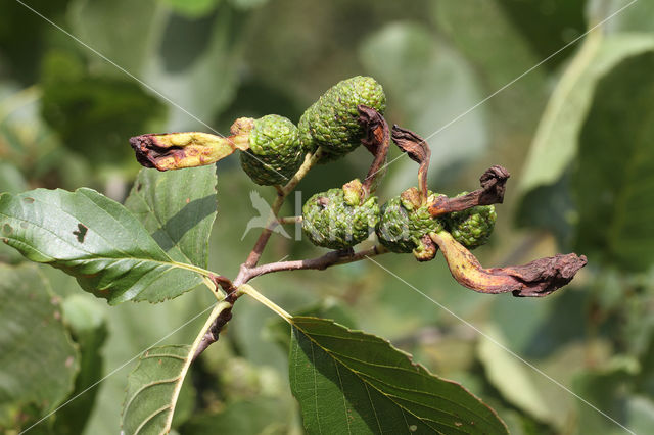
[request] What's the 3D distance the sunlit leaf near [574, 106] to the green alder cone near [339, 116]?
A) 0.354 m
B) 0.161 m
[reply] B)
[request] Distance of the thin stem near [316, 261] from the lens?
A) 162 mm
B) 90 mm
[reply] A)
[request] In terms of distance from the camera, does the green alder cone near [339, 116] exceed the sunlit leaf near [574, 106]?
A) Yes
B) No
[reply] B)
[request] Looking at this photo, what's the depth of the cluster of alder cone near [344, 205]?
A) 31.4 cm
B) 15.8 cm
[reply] B)
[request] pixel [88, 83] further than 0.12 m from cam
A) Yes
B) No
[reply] A)
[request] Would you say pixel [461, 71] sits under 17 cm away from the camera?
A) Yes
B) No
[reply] B)
